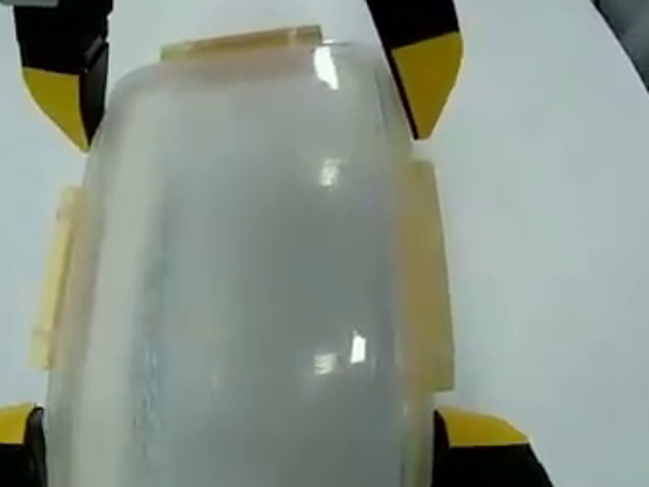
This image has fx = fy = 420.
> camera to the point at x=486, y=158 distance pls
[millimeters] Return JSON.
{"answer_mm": 196}
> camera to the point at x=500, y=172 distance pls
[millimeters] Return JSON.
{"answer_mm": 193}
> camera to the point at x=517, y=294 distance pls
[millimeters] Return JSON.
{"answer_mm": 172}
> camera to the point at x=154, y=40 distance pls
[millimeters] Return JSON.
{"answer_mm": 250}
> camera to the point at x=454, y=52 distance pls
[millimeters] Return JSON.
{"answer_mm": 106}
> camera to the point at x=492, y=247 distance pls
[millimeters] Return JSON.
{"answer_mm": 181}
